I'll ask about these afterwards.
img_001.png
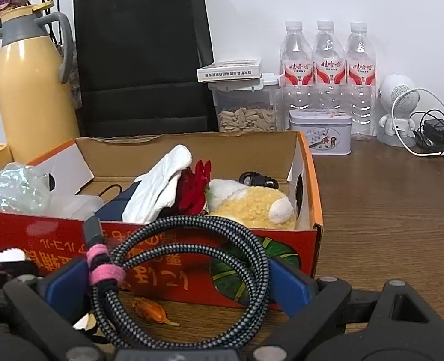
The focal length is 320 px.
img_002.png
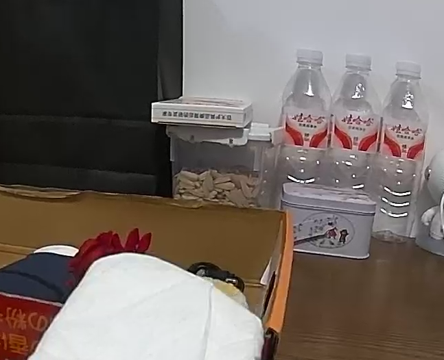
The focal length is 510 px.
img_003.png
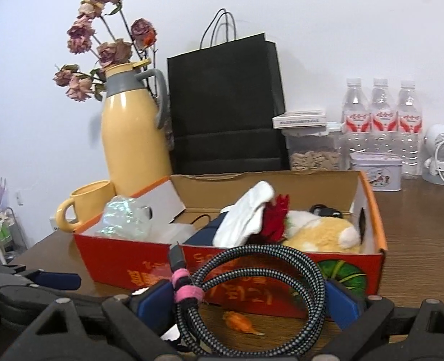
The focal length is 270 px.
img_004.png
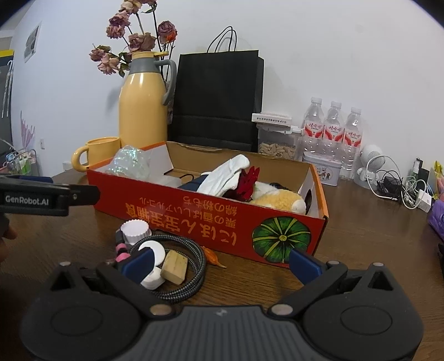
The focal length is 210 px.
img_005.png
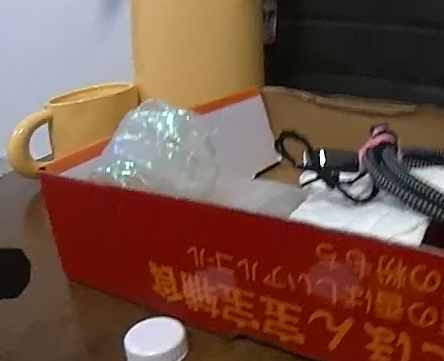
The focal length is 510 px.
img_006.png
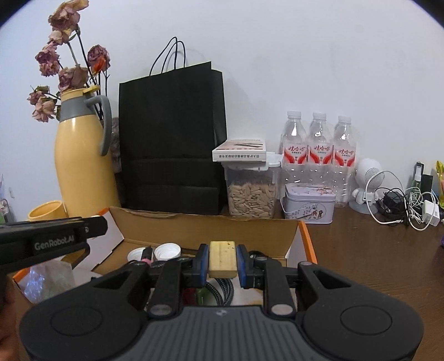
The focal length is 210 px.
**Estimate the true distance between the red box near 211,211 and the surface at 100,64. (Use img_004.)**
61 centimetres

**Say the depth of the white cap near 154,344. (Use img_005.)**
22 centimetres

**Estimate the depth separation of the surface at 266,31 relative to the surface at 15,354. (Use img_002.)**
43 centimetres

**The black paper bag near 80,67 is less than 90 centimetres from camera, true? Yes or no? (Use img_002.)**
yes

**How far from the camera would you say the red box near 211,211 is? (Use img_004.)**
21 centimetres

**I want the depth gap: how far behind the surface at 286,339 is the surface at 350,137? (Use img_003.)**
35 centimetres

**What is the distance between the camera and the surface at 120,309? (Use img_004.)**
5 centimetres

